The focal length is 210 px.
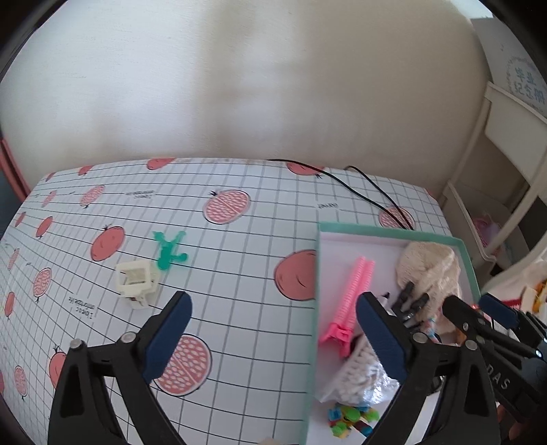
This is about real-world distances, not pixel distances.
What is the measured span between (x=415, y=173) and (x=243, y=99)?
349mm

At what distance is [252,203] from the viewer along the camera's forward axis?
27.0cm

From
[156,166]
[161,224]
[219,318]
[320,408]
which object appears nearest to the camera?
[320,408]

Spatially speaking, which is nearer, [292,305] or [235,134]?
[292,305]

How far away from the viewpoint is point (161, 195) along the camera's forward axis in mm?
281

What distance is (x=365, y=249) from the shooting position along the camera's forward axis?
224 mm

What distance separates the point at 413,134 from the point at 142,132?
53.4 cm

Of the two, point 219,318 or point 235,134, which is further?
point 235,134

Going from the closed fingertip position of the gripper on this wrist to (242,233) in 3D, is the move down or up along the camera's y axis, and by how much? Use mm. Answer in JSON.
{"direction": "up", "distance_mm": 36}

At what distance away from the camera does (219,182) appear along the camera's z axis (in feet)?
0.975

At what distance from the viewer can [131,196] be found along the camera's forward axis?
280 millimetres

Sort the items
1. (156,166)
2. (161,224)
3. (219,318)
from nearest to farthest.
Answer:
(219,318) → (161,224) → (156,166)

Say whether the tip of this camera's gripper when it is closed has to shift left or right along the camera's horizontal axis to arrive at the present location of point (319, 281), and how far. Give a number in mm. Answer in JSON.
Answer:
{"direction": "right", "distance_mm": 42}

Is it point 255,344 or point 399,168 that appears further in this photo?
point 399,168

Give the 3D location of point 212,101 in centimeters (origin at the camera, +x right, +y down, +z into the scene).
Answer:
(-10.8, -23.7, 30.7)

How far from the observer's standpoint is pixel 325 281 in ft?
0.660

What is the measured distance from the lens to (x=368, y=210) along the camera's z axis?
0.890 ft

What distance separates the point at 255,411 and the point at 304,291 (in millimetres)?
123

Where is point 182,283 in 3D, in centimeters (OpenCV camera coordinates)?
(-9.2, 4.9, 19.7)

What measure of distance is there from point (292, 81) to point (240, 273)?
300 mm

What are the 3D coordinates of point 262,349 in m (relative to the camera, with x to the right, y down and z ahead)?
(-0.009, 0.099, 0.163)

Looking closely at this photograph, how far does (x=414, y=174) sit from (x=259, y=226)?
0.323 metres

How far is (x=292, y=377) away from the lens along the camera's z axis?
0.148 metres

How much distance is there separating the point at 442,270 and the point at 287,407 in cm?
19.8

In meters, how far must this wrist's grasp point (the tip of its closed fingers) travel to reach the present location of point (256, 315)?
0.067

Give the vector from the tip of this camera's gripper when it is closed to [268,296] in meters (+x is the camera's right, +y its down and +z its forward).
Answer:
(-0.004, 0.024, 0.064)

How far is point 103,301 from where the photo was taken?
0.565 ft
